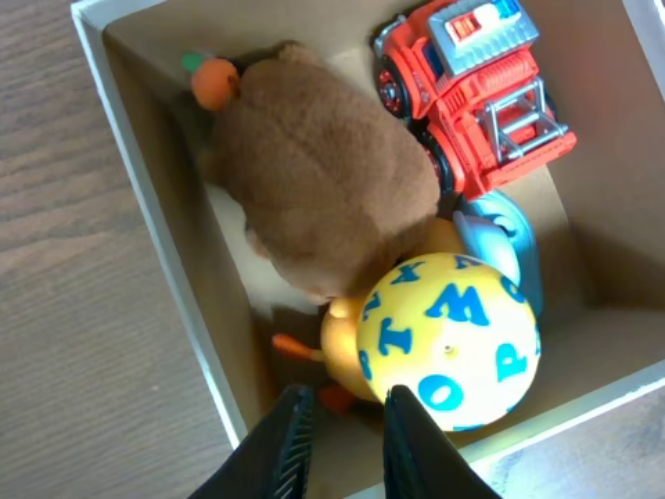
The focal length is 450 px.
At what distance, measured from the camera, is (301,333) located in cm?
23.9

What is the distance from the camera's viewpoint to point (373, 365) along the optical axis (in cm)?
14.8

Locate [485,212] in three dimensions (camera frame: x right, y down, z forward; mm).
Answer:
(78, -19, 229)

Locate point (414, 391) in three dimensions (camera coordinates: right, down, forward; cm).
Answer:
(2.6, 4.4, 13.9)

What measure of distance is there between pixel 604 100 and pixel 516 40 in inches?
1.81

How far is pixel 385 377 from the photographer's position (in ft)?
0.473

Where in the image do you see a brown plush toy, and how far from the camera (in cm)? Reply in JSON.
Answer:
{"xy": [324, 180], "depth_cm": 15.5}

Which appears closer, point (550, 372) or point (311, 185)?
point (311, 185)

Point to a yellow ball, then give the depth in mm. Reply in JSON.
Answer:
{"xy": [448, 340], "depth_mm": 136}

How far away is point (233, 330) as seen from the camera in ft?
0.601

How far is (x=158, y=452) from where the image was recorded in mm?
238

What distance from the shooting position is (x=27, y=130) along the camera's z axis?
0.243m

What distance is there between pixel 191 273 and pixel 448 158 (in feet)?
0.410

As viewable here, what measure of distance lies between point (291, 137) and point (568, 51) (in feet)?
0.426

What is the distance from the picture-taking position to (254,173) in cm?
16.1

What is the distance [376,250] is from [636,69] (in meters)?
0.117

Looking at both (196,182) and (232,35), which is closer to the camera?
(232,35)

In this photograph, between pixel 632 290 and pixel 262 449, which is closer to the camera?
pixel 262 449

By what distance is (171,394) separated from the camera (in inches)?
9.44

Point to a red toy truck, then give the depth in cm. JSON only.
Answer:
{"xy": [477, 89], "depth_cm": 18.3}
